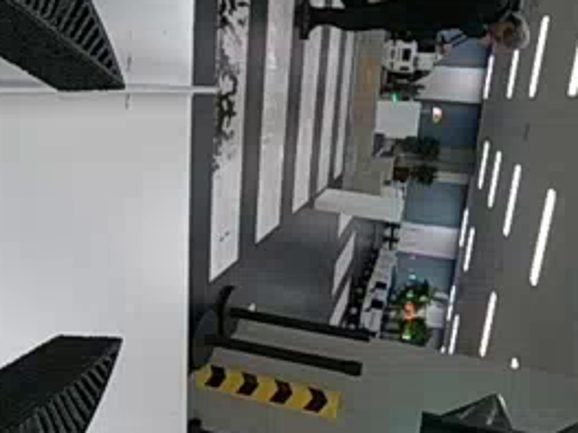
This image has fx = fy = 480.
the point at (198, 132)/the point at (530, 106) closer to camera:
the point at (198, 132)
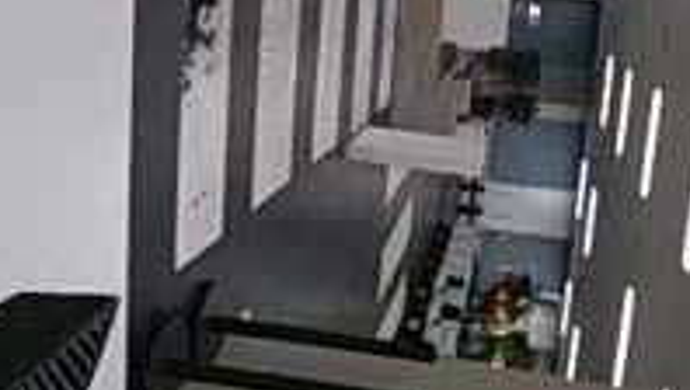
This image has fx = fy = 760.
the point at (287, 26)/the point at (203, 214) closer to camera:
the point at (203, 214)
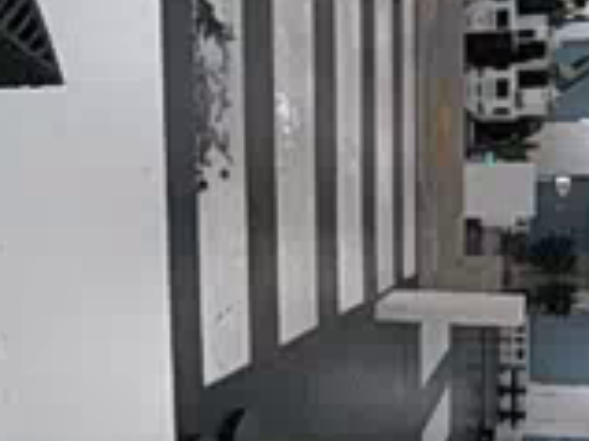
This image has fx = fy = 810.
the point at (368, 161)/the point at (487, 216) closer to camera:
the point at (368, 161)
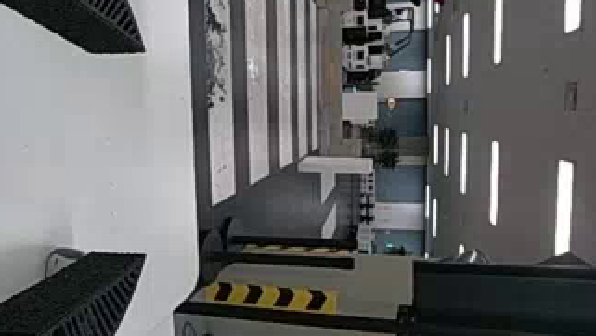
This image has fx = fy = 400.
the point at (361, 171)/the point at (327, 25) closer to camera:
the point at (361, 171)
